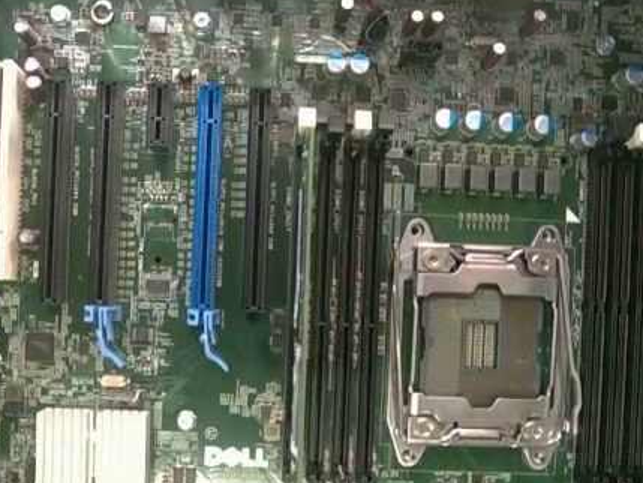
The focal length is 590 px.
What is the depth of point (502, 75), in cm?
24.9
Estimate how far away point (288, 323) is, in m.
0.246
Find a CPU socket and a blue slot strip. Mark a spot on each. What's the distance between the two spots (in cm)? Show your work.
CPU socket: pixel (481, 365), depth ≈ 24.7 cm
Blue slot strip: pixel (201, 308), depth ≈ 23.6 cm
Difference in the image plane ≈ 11.8 cm
Depth difference = 24.7 - 23.6 = 1.1 cm
Distance = √(difference in the image plane² + depth difference²) = √(11.8² + 1.1²) = 11.9 cm
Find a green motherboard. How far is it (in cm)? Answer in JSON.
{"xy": [204, 405], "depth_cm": 24.6}
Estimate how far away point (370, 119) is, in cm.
22.8
